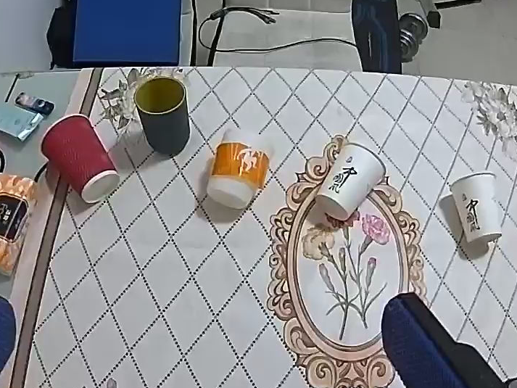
Operator: how wide the orange-and-white cup at (240,167) is? I need it in centimetres. Number only.
Robot: 6.9
Operator: how wide the red paper cup at (71,145) is? I need it in centimetres. Number only.
Robot: 7.2
Operator: So how far is the white printed cup at (474,194) from the red paper cup at (71,145)? I need it in centimetres. Number only.
Robot: 54.5
Operator: How much length does the orange-and-white cup at (240,167) have? I need it in centimetres. Number only.
Robot: 10.1
